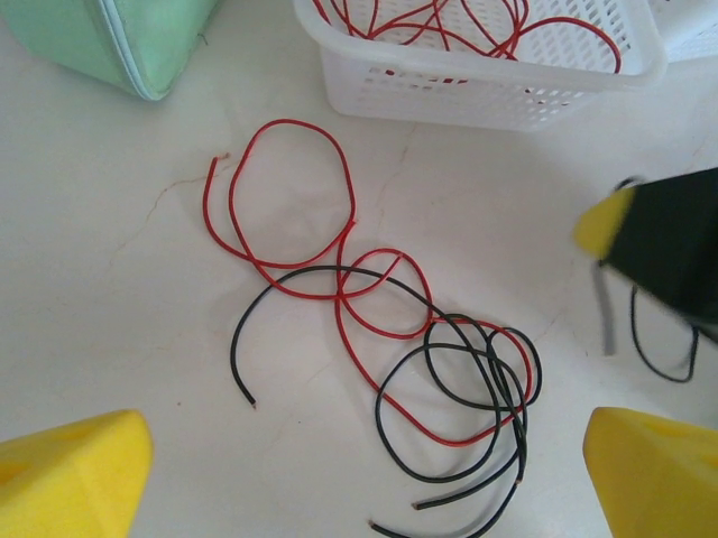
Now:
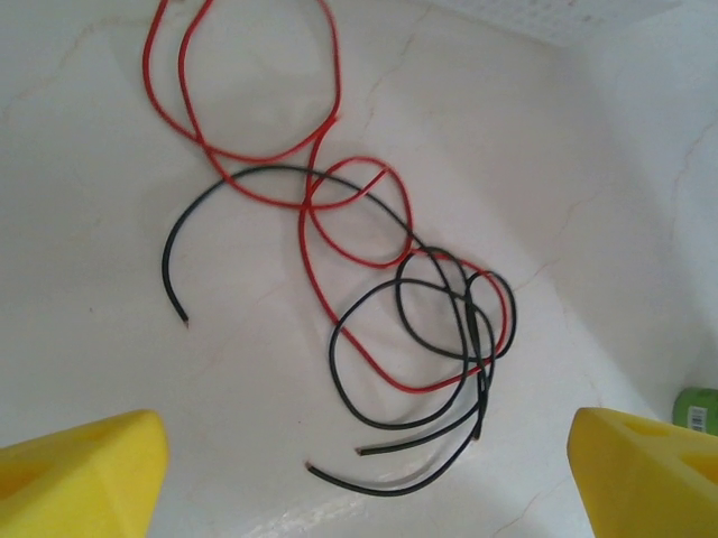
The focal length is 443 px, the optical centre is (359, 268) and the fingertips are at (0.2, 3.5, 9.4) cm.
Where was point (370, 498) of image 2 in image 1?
out of view
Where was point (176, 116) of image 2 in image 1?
[231, 243]
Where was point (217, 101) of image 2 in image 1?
[260, 225]
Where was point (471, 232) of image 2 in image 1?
[484, 296]
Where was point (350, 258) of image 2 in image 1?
[382, 333]
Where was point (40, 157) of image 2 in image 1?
[135, 290]
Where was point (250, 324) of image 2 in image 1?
[306, 400]
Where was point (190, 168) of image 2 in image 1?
[244, 281]
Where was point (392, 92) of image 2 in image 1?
[396, 193]
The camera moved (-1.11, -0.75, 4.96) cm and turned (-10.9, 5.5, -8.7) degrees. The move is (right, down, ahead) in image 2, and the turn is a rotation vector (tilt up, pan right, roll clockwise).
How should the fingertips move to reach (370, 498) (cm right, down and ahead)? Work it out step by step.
Match in image 1: out of view, so can't triangulate
Depth ≈ 24.5 cm
Right of the camera ≈ 0.6 cm
Down from the camera ≈ 12.9 cm
From the fingertips = (right, down, depth) − fingertips = (0.6, 12.9, 24.5) − (0.2, 3.5, 9.4) = (0.4, 9.4, 15.1) cm
If I closed now, would that point be between the fingertips? no
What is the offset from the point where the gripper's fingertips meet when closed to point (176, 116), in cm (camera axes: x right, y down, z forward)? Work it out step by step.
Match in image 1: (231, 243)
Lens distortion: small
With the camera's turn undone = (231, 243) rotated by (10.9, -5.5, 8.7) degrees = (191, 130)
Shift in x = 191 − 176 = 15 px
Pixels from centre = 191 − 359 = -168 px
Depth = (focal length × move right − pixels from centre × move ahead) ÷ shift = (443 × (-1.11) − (-168) × 4.96) ÷ 15 = (-491.73 − (-833.28)) ÷ 15 = 341.55 ÷ 15 = 22.8 cm
Right of the camera = (x − centre x) × depth ÷ focal length = (176 − 359) × 22.8 ÷ 443 = -9.4 cm
Down from the camera = (y − centre y) × depth ÷ focal length = (116 − 268) × 22.8 ÷ 443 = -7.8 cm
From the fingertips = (right, down, depth) − fingertips = (-9.4, -7.8, 22.8) − (0.2, 3.5, 9.4) = (-9.6, -11.3, 13.4) cm
If I closed now, would that point be between the fingertips? no
